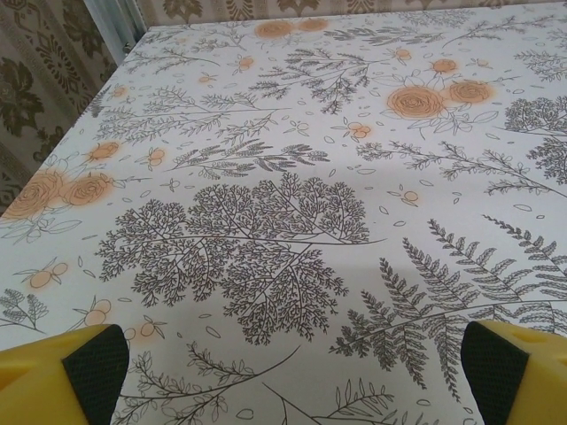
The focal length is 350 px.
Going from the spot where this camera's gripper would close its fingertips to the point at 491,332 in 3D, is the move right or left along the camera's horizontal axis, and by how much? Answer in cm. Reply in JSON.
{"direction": "right", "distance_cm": 4.7}

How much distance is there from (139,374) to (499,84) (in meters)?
0.302

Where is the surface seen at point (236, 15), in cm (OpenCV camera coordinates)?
(-5.9, -23.4, 40.5)

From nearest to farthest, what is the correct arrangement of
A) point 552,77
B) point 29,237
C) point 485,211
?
point 485,211 → point 29,237 → point 552,77

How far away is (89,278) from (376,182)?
6.90 inches

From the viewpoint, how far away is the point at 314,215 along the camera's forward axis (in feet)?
0.659

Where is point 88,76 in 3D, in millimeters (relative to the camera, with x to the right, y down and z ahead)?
(-224, -155, 387)

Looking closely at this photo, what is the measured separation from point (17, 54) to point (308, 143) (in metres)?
0.278

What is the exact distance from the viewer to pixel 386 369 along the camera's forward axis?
146 millimetres

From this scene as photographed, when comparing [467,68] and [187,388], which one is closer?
[187,388]

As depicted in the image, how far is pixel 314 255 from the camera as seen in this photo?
0.185 m

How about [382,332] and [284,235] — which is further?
[284,235]

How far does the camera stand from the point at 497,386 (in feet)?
0.260

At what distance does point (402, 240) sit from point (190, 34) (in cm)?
32.8

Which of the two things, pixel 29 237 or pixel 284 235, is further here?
pixel 29 237

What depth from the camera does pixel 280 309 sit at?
16.8 centimetres

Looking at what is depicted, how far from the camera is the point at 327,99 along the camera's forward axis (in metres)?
0.271

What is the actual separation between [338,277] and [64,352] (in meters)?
0.125

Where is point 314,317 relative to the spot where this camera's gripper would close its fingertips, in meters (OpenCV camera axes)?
(0.011, 0.015, 0.070)

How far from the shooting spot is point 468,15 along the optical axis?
12.99 inches

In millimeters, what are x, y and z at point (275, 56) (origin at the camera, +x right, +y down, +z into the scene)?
(-11, -147, 322)

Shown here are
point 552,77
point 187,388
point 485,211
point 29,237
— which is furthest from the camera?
point 552,77

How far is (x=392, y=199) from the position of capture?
20.2 centimetres

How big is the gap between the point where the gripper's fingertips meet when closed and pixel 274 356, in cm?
6.8

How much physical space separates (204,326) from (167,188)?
0.102 meters

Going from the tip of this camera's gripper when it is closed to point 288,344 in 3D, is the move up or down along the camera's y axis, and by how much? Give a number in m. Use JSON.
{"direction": "down", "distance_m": 0.026}

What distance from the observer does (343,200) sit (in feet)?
0.675
